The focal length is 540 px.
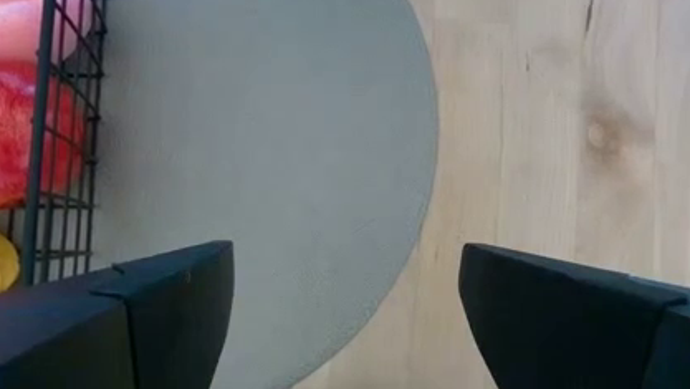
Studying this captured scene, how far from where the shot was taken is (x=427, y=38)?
1.133 feet

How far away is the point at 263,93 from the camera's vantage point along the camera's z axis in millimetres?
338

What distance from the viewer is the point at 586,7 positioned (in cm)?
35.1

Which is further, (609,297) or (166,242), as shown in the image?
(166,242)

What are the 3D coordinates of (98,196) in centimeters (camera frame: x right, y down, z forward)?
(-15.7, 0.1, 32.8)

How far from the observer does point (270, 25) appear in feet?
1.122

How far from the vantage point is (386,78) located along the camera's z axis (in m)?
0.341

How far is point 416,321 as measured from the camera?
1.079 feet

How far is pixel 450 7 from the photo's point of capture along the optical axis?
1.141 feet

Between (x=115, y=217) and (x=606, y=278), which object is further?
(x=115, y=217)

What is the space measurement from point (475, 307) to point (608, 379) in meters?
0.035

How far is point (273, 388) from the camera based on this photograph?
321mm

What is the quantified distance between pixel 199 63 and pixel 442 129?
0.529 feet

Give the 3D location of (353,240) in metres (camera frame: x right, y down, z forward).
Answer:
(0.004, 0.028, 0.331)

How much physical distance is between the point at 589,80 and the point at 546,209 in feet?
0.286

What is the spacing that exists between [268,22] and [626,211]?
0.827 ft

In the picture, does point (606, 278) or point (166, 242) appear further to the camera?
point (166, 242)

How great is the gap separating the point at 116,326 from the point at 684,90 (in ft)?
1.261

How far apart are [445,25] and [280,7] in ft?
0.353

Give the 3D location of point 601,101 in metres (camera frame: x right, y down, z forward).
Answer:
(0.160, -0.058, 0.346)

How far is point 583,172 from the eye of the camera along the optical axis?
34.2 centimetres
